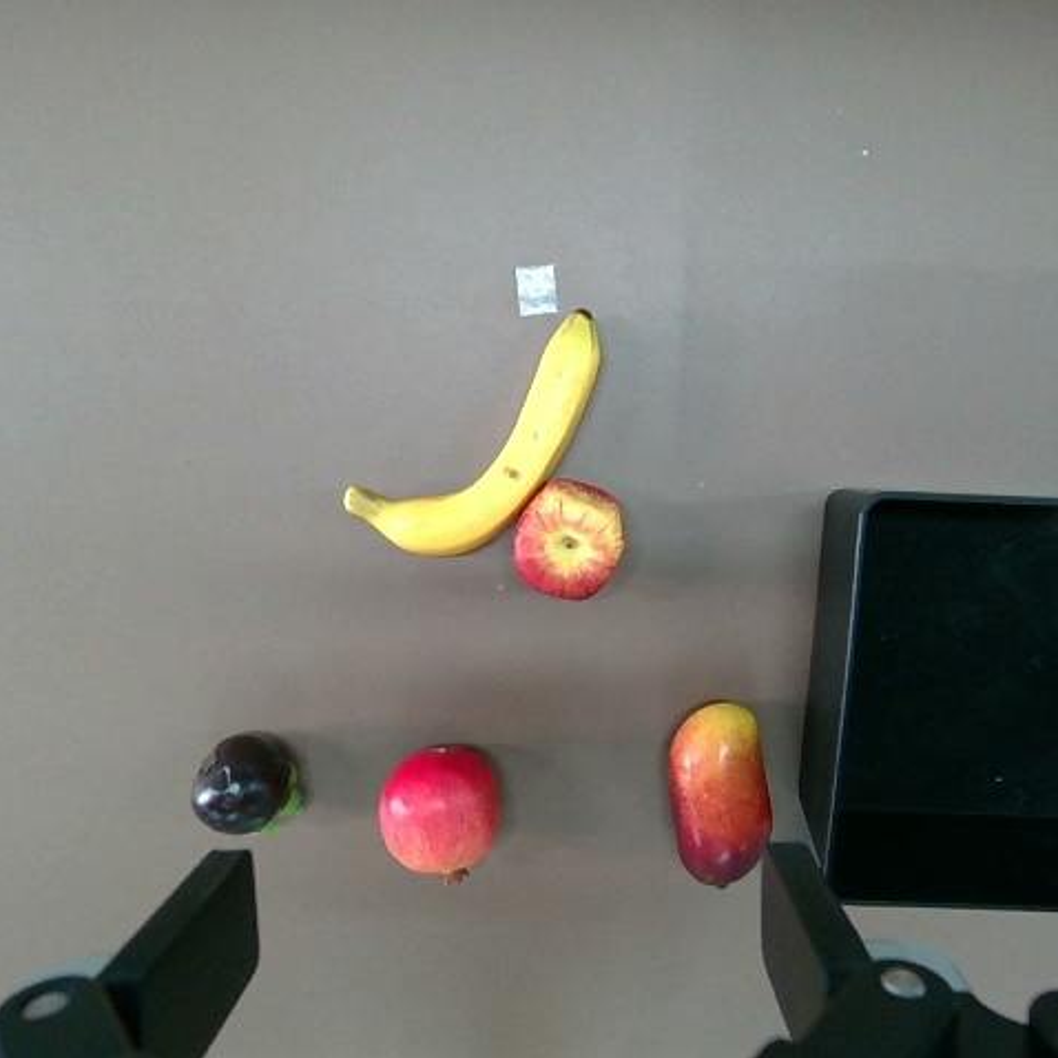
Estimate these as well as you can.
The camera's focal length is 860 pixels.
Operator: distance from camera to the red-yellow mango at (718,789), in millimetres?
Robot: 529 mm
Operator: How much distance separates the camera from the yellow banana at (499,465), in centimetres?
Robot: 52.0 cm
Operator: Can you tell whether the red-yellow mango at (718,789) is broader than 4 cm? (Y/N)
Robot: Y
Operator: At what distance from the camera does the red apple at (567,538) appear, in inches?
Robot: 19.6 in
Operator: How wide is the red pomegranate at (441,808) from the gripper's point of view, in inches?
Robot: 3.0 in
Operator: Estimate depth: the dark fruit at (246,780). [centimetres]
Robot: 54.3 cm
